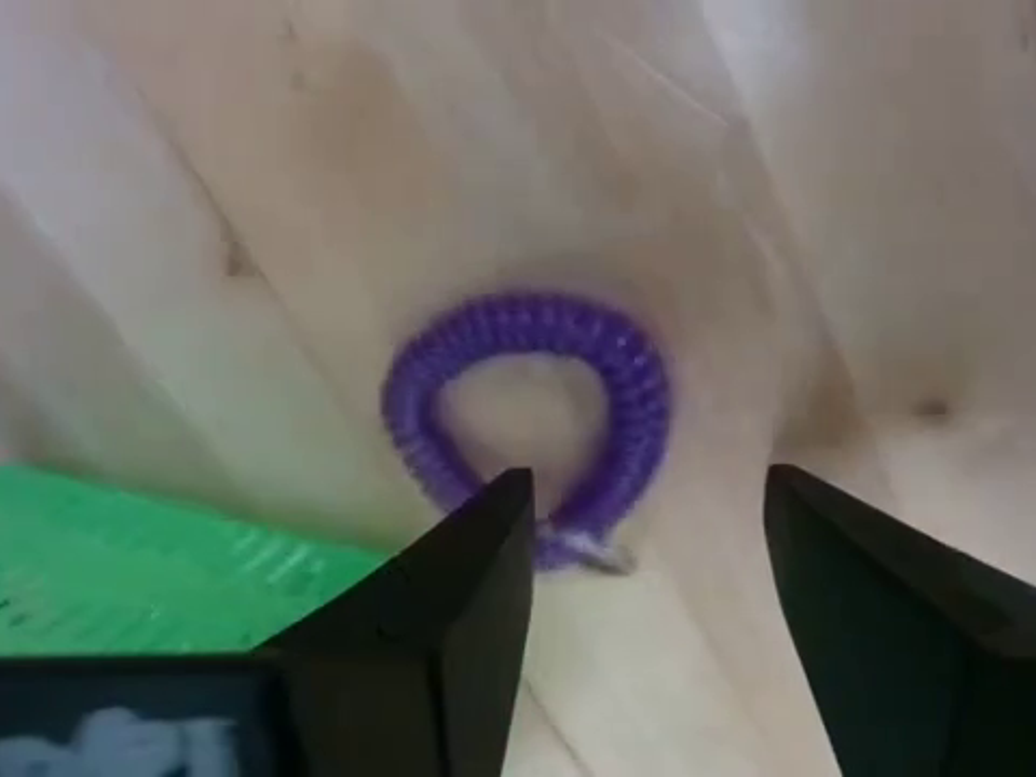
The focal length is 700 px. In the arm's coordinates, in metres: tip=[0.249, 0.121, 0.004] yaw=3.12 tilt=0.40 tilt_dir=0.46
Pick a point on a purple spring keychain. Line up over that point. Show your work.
Purple spring keychain: at (529, 432)
Going straight down, the gripper lands at: (685, 464)
Gap right in the picture ≈ -0.029 m
Gap up in the picture ≈ 0.000 m
Picture right, in the arm's axes = (cos(yaw), sin(yaw)) = (cos(3.12), sin(3.12)) = (-1.000, 0.022)
Picture up, in the arm's axes = (-sin(yaw), cos(yaw)) = (-0.022, -1.000)
Move = gap right × picture right + gap up × picture up = -0.029 × (-1.000, 0.022) + 0.000 × (-0.022, -1.000) = (0.029, -0.001) m
Goal = tip + move = (0.249, 0.121) + (0.029, -0.001) = (0.278, 0.120) m
Length of the move = √(0.029² + (-0.001)²) = 0.029 m
Lined up already (within 0.02 m)? 0.029 ≥ 0.02, so no
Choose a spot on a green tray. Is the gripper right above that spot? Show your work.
Green tray: at (104, 575)
Going straight down, the gripper lands at: (685, 464)
Gap right in the picture ≈ -0.112 m
Gap up in the picture ≈ -0.035 m
Picture right, in the arm's axes = (cos(yaw), sin(yaw)) = (cos(3.12), sin(3.12)) = (-1.000, 0.022)
Picture up, in the arm's axes = (-sin(yaw), cos(yaw)) = (-0.022, -1.000)
Move = gap right × picture right + gap up × picture up = -0.112 × (-1.000, 0.022) + (-0.035) × (-0.022, -1.000) = (0.113, 0.033) m
Goal = tip + move = (0.249, 0.121) + (0.113, 0.033) = (0.362, 0.154) m
Length of the move = √(0.113² + 0.033²) = 0.118 m
Lined up (within 0.02 m)? 0.118 ≥ 0.02, so no
